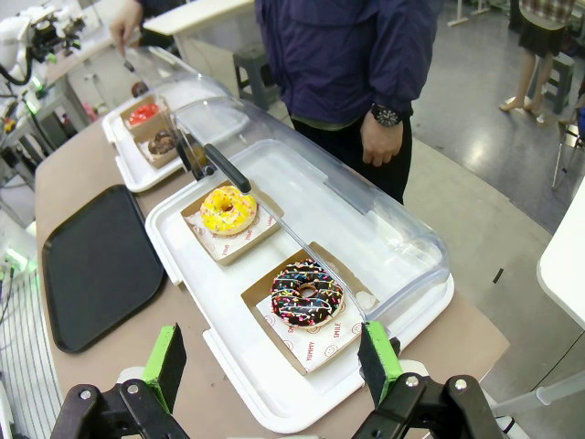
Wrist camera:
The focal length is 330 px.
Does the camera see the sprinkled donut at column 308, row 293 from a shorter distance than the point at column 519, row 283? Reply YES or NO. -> YES
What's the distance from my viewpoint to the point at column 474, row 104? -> 1766 mm
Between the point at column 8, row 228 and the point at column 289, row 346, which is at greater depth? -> the point at column 8, row 228
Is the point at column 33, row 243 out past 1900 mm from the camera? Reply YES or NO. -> NO
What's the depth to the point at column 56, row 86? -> 1294 mm
